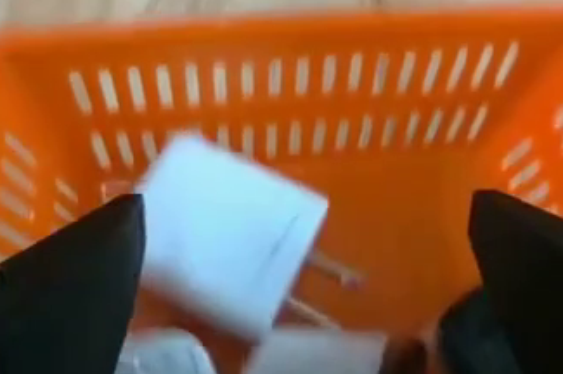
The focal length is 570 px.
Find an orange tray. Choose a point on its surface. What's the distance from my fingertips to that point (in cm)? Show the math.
Where the fingertips would meet: pixel (324, 221), depth ~ 10.9 cm
Orange tray: pixel (307, 104), depth ~ 15.5 cm
Forward = object depth - fingertip depth = 15.5 - 10.9 = 4.6 cm
Right of the fingertips ~ 0.0 cm
Down from the fingertips ~ -2.4 cm
Straight-line distance = sqrt(forward**2 + right**2 + down**2) = sqrt(4.6**2 + 0.0**2 + (-2.4)**2) = 5.2 cm
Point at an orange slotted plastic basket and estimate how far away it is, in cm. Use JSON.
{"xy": [323, 149], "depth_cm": 17.2}
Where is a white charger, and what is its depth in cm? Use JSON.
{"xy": [226, 236], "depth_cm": 13.6}
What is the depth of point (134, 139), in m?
0.158
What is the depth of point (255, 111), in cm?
15.6
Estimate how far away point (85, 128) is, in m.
0.153
